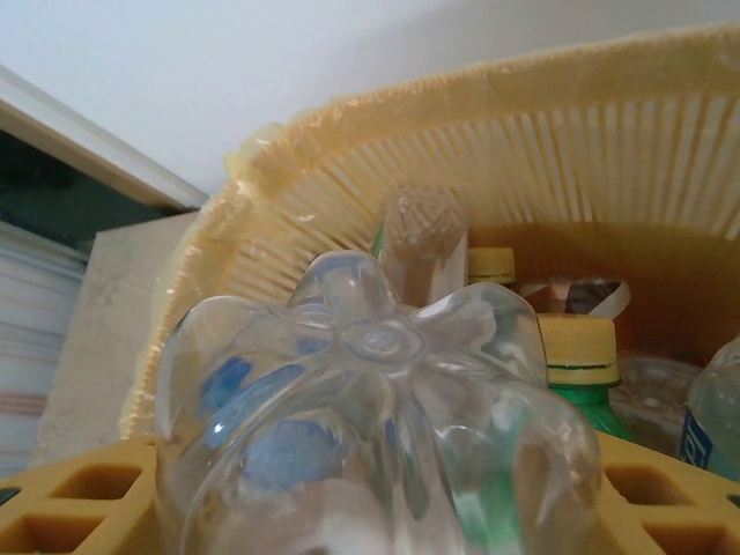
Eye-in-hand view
Give me the range from the camera to point (704, 311). Answer in centimeters.
approximately 23.0 cm

What's the distance to point (404, 117) from the camera position, in centimeters?
approximately 17.3 cm

distance camera point (565, 94)
Answer in centimeters.
approximately 14.7 cm

Of the two, point (657, 534) and point (523, 239), which is closest to the camera?
point (657, 534)

